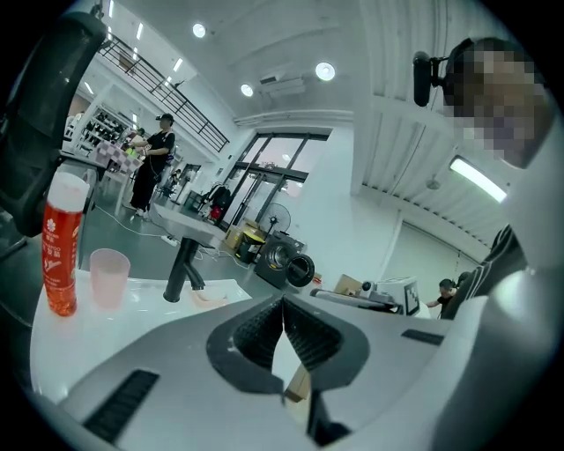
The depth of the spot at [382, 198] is 240 centimeters.
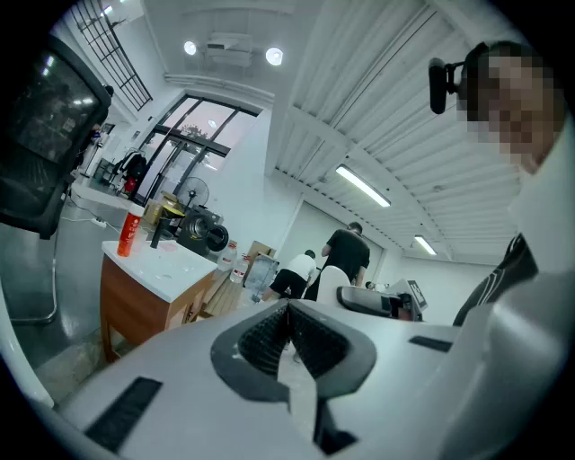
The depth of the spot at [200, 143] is 323 centimeters.
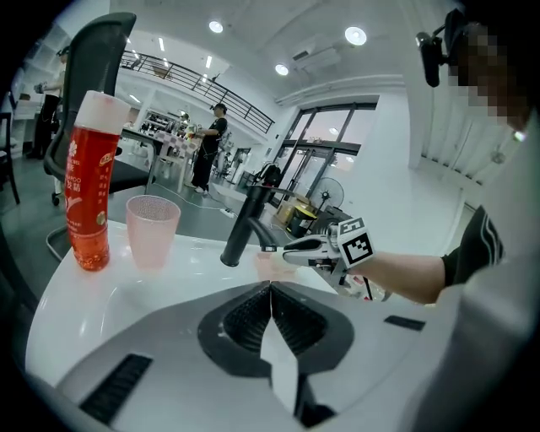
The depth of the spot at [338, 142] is 306 centimeters.
